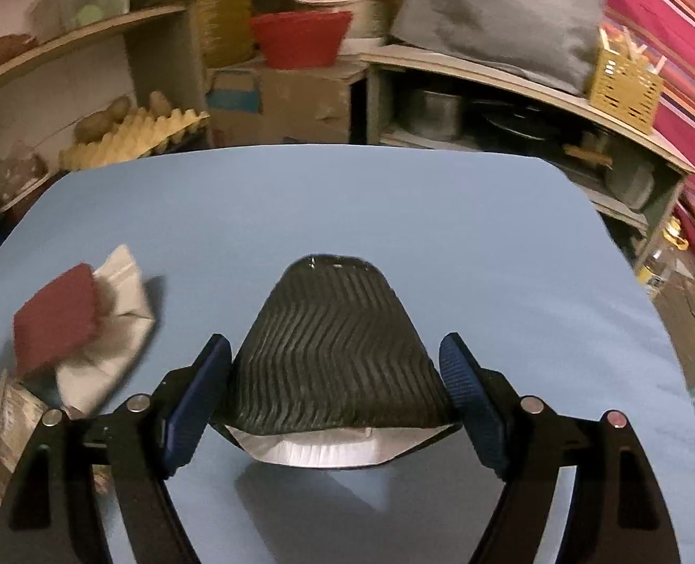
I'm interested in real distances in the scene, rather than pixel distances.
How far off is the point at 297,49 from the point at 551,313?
25.37 inches

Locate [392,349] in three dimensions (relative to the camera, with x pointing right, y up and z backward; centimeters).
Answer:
(1.5, -2.3, -10.9)

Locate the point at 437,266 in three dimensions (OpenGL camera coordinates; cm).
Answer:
(6.5, 1.1, -23.2)

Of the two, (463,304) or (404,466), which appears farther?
(463,304)

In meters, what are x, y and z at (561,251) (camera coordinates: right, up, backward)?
(0.189, 0.023, -0.245)

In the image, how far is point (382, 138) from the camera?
2.303 ft

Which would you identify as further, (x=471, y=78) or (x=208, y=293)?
(x=471, y=78)

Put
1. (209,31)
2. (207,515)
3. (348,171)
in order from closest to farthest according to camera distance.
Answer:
(207,515) < (348,171) < (209,31)

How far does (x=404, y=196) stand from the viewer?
0.29m

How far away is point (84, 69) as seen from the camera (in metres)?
0.46

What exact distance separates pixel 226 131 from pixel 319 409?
72.9cm

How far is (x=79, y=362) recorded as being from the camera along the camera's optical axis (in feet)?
0.49

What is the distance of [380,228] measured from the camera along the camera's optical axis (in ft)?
0.84

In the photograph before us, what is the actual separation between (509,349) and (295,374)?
14.5 cm

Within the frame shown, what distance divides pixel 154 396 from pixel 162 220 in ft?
0.78

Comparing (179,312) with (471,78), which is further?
(471,78)

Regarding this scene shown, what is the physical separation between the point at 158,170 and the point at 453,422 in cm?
38.2

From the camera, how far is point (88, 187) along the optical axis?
31.4 centimetres

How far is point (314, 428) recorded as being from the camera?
8.8 cm

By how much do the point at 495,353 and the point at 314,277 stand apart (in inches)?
4.92

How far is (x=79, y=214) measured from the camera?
276 millimetres

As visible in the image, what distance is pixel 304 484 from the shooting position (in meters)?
0.14

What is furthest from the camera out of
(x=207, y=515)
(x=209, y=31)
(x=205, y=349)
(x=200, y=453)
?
(x=209, y=31)
